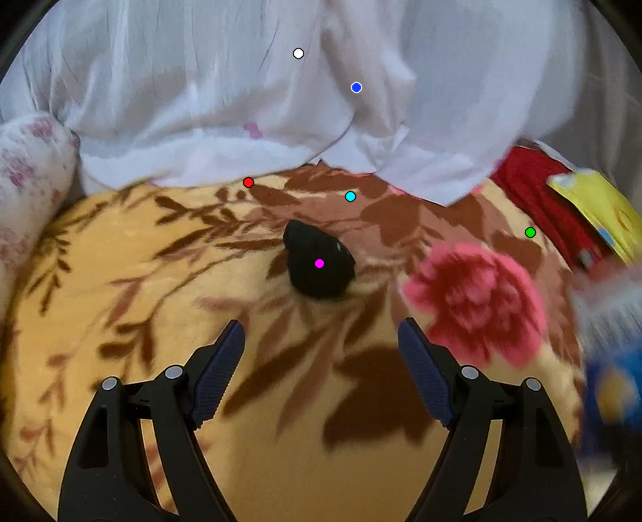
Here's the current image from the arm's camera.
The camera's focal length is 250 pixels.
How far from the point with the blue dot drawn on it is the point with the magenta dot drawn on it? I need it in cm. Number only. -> 24.9
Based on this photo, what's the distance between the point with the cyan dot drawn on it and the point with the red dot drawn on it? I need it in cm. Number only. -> 14.5
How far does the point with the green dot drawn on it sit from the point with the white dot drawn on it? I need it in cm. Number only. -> 44.4
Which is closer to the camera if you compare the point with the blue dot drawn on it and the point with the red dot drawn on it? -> point with the blue dot drawn on it
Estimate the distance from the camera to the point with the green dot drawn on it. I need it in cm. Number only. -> 30.7
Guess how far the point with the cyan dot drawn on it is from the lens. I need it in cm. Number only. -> 32.7
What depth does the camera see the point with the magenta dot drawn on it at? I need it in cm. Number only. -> 20.0
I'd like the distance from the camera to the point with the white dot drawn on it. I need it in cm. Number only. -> 22.4
